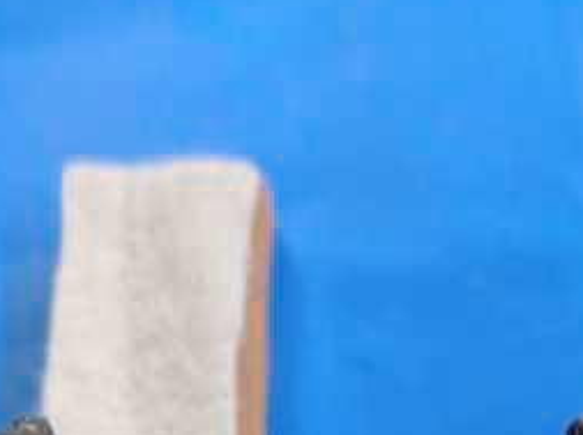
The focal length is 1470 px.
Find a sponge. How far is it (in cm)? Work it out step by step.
Position in the image: (160, 330)
Edges: (50, 354), (269, 358)
Size in pixels = sqrt((269 - 50)^2 + (358 - 354)^2) = 219 px
Actual size: about 6.0 cm
Depth = focal length * actual size / size in pixels = 1470 * 6.0 / 219 = 40.3 cm
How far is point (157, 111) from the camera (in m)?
0.464
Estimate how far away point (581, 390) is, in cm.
40.1
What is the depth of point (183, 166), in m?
0.413
